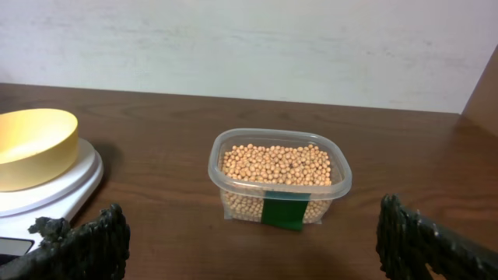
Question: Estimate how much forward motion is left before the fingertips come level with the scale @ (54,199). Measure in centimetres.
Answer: 14.8

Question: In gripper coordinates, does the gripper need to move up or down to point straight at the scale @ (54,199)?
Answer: down

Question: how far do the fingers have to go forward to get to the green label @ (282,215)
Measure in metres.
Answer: 0.150

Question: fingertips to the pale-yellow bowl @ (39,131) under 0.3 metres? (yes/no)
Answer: No

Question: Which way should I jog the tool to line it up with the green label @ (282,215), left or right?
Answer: right

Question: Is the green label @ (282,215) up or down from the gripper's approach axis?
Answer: down

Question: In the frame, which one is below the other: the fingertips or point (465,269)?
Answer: Point (465,269)

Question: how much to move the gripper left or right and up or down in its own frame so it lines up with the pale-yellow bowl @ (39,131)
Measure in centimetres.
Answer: 27.5 to the left and 5.7 down

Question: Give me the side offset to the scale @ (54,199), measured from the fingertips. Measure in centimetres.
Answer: 21.1 to the left

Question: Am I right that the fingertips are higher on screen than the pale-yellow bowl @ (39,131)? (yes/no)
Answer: No

